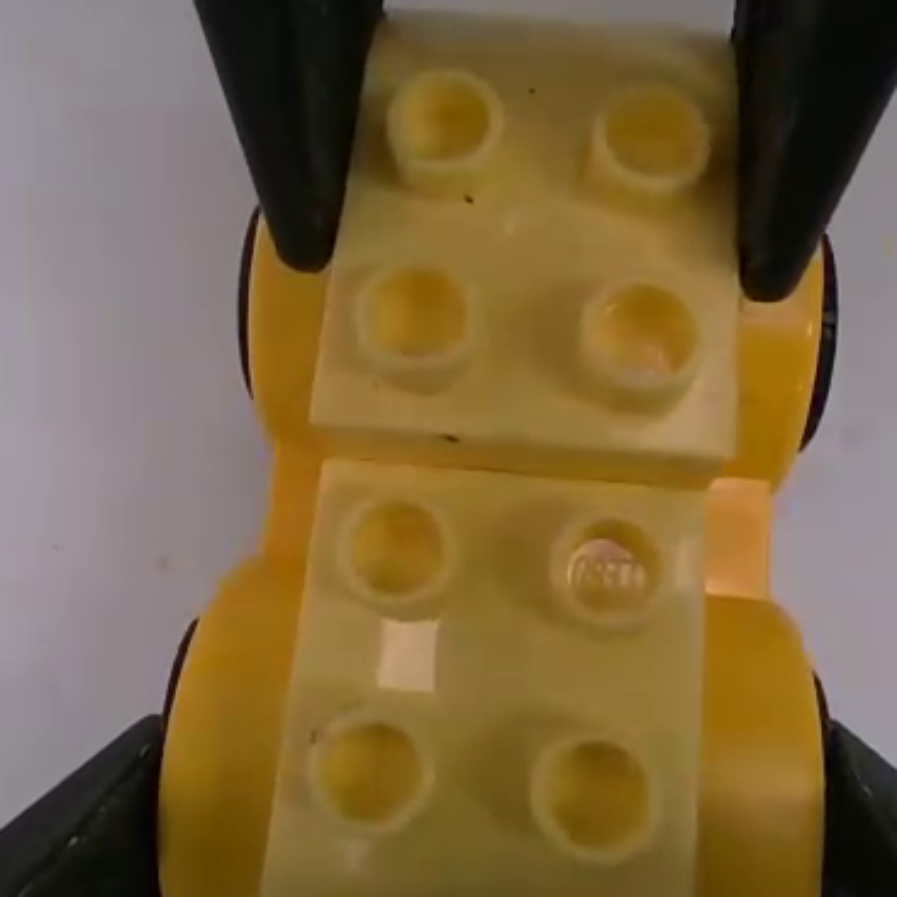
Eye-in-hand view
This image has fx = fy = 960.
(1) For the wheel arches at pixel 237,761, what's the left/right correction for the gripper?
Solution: Left: 1.9 cm.
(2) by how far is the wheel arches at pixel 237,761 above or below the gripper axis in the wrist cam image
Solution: Up: 1.7 cm.
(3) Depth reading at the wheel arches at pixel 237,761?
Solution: 7.4 cm.
